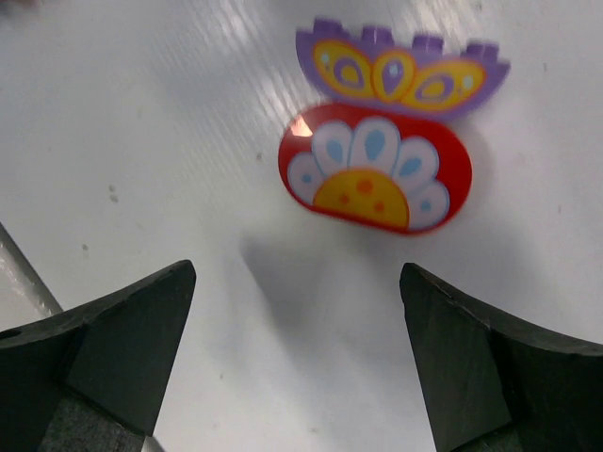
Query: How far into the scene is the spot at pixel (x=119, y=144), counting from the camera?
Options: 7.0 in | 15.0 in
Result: 7.0 in
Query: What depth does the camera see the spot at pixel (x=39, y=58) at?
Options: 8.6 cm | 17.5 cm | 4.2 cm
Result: 17.5 cm
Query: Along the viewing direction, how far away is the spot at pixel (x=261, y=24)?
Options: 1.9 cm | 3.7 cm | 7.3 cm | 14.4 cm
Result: 14.4 cm
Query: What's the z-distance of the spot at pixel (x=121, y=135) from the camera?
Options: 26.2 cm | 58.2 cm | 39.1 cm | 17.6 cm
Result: 17.6 cm
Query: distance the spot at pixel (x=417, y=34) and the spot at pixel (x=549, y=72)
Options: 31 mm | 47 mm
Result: 47 mm
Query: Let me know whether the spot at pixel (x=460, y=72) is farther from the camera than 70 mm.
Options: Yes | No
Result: Yes
